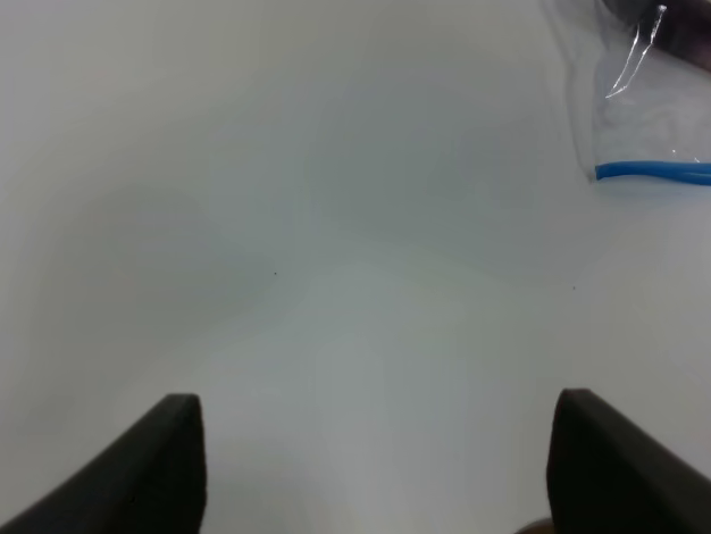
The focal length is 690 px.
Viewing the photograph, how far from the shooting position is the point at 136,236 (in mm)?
426

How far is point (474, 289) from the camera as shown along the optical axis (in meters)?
0.433

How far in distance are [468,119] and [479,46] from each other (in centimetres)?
7.8

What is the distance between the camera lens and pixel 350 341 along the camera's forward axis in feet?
1.339

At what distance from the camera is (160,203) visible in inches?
17.26

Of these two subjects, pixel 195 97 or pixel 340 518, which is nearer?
pixel 340 518

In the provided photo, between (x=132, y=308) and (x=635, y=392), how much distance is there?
29.1 centimetres

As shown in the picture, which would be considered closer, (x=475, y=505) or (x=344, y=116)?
(x=475, y=505)

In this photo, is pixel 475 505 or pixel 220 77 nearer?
pixel 475 505

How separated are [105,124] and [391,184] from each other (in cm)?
19.8

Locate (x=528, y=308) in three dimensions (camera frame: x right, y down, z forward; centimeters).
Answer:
(10.6, 2.5, 42.6)

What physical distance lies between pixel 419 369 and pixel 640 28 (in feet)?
1.176

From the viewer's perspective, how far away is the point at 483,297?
1.411ft

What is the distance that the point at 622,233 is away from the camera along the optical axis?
45.8 cm

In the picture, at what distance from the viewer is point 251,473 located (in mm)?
365

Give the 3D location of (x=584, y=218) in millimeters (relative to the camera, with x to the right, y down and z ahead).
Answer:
(153, -32, 465)

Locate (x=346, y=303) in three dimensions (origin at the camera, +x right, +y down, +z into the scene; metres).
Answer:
(-0.005, 0.023, 0.420)

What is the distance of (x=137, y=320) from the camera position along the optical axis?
0.402 meters

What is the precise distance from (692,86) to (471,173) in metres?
0.201

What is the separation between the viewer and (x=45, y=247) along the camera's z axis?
16.63 inches

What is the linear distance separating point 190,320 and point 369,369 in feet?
0.356
